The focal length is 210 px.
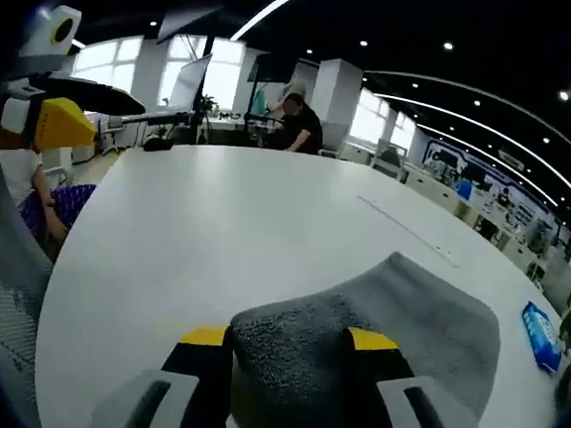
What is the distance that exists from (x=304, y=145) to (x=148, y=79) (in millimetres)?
3364

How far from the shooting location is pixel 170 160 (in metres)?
0.461

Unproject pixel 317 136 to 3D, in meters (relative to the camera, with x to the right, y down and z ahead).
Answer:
(0.320, -0.785, 1.986)

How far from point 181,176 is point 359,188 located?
1.548ft

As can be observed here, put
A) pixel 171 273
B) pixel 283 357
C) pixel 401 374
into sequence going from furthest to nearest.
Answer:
pixel 171 273
pixel 283 357
pixel 401 374

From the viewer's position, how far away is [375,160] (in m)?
2.595

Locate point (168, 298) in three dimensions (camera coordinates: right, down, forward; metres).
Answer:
(-0.093, 0.065, 0.136)

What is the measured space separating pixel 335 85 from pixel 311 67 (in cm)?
112.3

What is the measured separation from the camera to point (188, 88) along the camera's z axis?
63.5 cm

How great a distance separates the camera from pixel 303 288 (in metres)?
0.184

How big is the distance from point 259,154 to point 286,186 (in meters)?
0.306

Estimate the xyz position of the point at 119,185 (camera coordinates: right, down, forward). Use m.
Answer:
(-0.294, -0.058, 0.285)

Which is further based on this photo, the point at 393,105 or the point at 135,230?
the point at 393,105

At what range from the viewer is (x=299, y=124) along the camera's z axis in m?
1.940

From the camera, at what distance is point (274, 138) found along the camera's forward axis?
6.951 feet

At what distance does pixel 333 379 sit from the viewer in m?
0.074

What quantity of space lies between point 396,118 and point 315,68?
10.118 feet

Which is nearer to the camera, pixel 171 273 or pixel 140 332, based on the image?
pixel 140 332

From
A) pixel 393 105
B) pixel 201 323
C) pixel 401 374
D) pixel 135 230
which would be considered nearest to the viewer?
pixel 401 374

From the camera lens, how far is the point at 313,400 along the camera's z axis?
65mm

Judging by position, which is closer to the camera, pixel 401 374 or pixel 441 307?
pixel 401 374

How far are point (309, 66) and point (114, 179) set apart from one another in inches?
196.55

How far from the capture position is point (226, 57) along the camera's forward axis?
3.177 metres
